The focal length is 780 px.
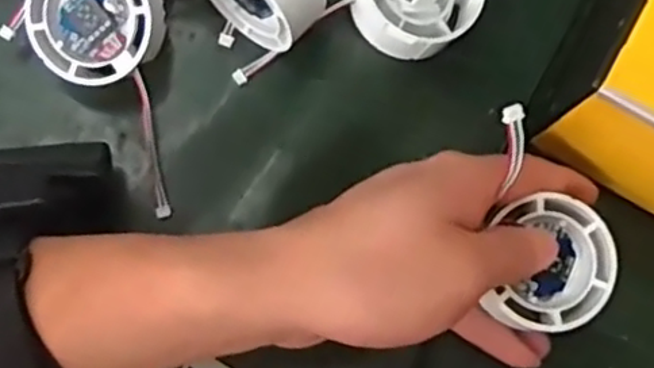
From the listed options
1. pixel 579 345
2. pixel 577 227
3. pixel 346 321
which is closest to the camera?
pixel 346 321

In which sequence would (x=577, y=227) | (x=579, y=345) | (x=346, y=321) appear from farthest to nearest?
(x=579, y=345), (x=577, y=227), (x=346, y=321)

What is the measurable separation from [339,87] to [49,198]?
14.2 centimetres

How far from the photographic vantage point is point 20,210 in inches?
10.90

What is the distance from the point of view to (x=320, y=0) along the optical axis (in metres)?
0.333

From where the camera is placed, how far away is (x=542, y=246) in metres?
0.303

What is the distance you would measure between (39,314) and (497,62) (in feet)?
0.751

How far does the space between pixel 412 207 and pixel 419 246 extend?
0.046 feet

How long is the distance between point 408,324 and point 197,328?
7.1 cm

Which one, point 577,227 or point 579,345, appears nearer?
point 577,227

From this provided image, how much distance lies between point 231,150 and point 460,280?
13.3 centimetres

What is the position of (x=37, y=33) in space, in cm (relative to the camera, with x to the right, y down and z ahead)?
(-12.2, -6.3, 32.3)

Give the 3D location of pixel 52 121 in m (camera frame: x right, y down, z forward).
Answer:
(-0.125, -0.028, 0.347)

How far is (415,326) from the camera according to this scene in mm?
258

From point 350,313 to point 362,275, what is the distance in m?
0.013

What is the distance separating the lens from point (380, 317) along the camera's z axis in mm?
254

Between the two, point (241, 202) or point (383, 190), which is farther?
point (241, 202)

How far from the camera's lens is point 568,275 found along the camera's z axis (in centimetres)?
31.4

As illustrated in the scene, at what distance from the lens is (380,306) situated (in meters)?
0.253

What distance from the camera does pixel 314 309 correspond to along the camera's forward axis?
0.833 feet

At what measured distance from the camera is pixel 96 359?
26.6 cm

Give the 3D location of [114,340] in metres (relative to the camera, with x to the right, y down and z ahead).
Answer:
(-0.073, 0.053, 0.260)

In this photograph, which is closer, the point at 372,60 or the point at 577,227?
the point at 577,227
